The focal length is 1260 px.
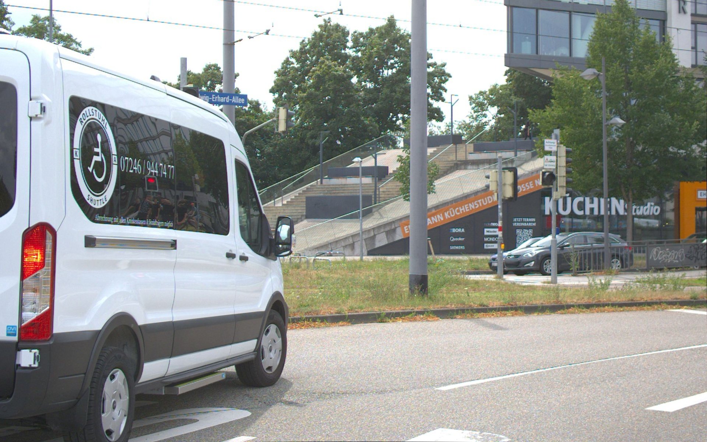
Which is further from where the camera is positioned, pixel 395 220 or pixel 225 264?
pixel 395 220

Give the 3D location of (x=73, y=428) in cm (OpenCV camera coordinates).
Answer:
(-156, 118, 708)

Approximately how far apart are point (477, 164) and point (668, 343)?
55186mm

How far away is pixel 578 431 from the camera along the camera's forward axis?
958cm

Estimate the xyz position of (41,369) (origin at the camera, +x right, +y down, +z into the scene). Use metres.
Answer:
(-1.61, 0.79, 6.56)

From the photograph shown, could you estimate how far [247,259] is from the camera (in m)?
10.3

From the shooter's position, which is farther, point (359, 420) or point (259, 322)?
point (259, 322)

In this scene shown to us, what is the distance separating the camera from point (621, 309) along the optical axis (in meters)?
21.0

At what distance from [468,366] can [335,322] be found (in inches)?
155

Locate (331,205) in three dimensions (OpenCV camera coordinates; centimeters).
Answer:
(-106, -60, 6757)

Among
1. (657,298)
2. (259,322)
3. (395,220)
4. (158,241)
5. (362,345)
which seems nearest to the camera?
(158,241)

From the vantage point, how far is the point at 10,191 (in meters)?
6.51

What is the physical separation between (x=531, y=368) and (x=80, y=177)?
7.58m

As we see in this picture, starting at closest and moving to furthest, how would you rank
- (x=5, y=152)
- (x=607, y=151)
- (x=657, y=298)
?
(x=5, y=152)
(x=657, y=298)
(x=607, y=151)

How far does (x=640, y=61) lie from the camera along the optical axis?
178 ft

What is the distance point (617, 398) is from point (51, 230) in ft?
21.0

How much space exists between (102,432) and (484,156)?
65383 mm

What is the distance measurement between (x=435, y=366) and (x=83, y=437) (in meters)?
6.69

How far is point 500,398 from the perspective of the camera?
444 inches

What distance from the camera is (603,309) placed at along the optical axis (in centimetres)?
2069

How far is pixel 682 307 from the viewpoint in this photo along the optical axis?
21.7 meters

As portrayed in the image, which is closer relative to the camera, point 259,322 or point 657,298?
point 259,322

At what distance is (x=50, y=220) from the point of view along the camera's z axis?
672cm
